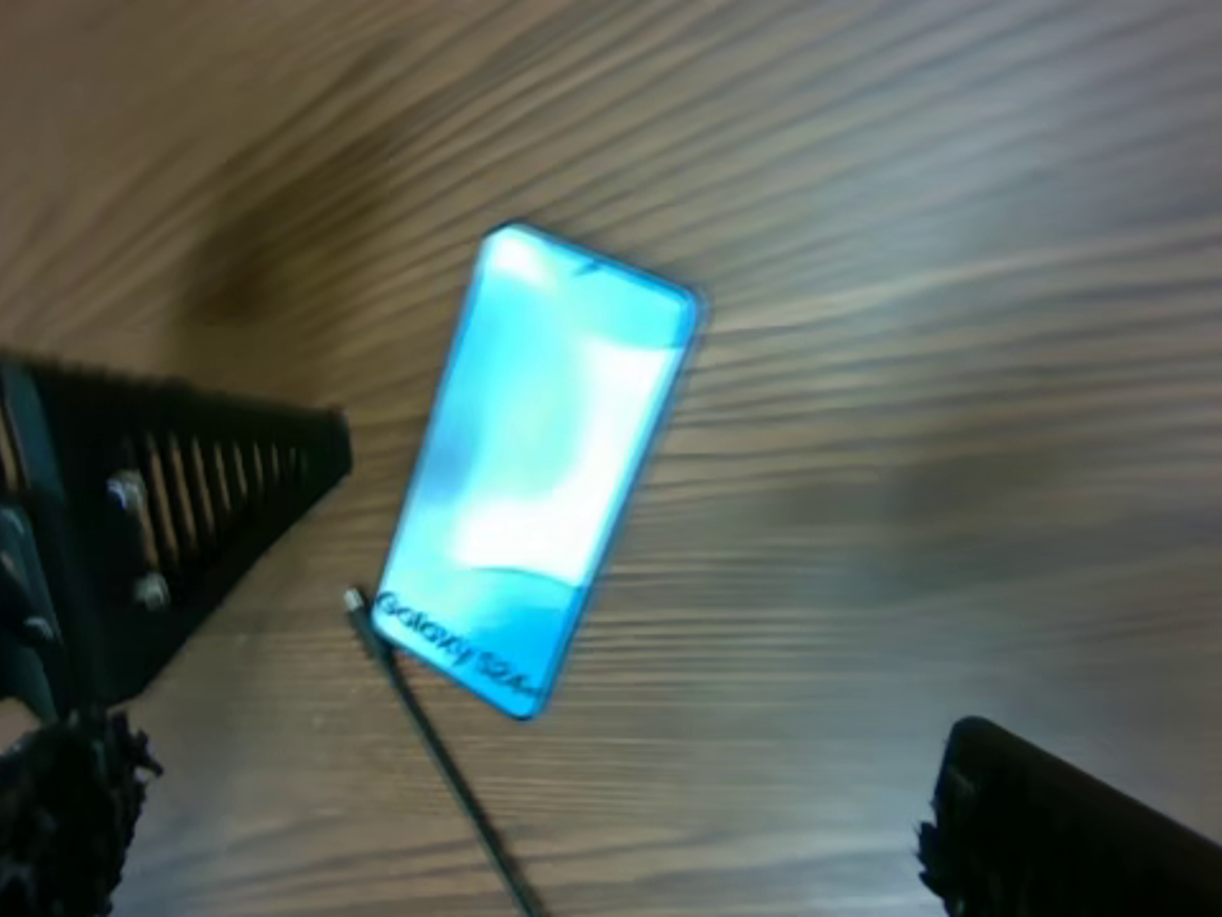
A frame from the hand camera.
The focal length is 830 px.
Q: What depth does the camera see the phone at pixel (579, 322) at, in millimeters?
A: It's roughly 257 mm from the lens.
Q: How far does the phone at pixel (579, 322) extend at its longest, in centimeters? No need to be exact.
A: Best guess, 16 cm.
